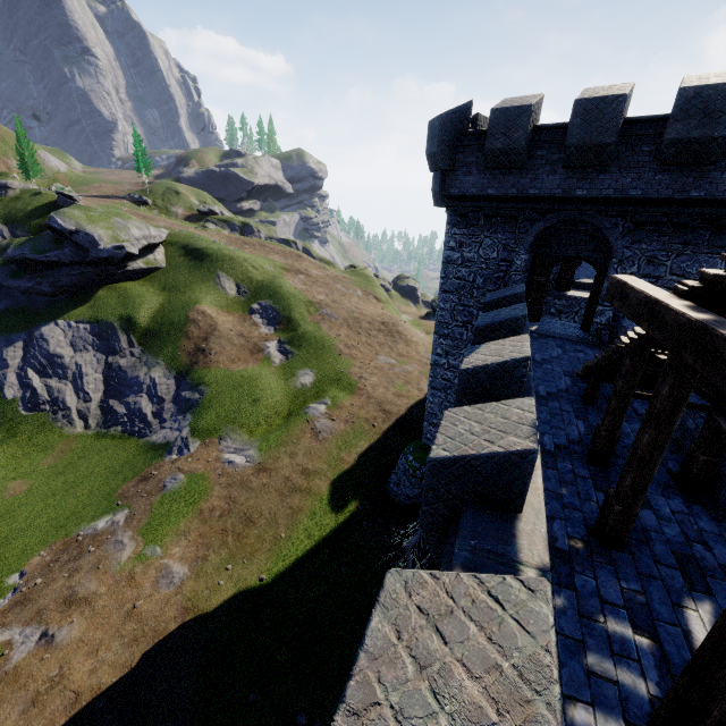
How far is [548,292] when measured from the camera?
21.2 metres

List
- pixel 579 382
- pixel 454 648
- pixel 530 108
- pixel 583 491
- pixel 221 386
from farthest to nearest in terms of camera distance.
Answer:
pixel 221 386 > pixel 530 108 > pixel 579 382 > pixel 583 491 > pixel 454 648

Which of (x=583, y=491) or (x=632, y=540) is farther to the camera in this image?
(x=583, y=491)

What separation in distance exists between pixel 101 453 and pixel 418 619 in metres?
33.7

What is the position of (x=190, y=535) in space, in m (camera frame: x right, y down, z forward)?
(-8.94, 8.94, 18.75)

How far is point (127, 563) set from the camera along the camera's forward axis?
56.9 ft

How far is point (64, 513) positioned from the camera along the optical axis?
75.4 ft

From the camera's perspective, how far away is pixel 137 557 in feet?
57.8

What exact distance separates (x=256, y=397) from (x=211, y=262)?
74.0ft

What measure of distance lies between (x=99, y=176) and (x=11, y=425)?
64.7m

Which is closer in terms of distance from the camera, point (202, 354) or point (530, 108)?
point (530, 108)

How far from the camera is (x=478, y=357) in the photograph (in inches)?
295

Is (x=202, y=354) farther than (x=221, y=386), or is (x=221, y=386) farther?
(x=202, y=354)

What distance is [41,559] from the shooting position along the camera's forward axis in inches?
765

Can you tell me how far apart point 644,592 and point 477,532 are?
2610 mm

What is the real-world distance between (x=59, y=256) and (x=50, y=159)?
153 ft

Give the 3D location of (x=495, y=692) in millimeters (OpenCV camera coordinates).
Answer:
(783, 1952, 2150)

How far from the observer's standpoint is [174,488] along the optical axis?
2198 centimetres

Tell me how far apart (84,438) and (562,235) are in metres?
36.8

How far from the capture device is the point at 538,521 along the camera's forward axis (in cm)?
442

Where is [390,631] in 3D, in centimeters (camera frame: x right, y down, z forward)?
(21, 202, 273)

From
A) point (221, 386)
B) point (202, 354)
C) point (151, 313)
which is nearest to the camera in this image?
point (221, 386)

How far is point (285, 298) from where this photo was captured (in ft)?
138
